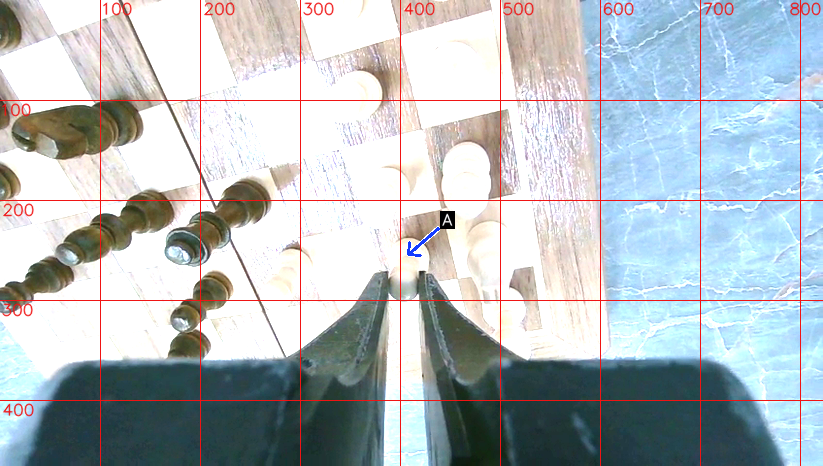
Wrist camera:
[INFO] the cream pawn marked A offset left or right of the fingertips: 2 mm right
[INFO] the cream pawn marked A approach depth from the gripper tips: 14 mm
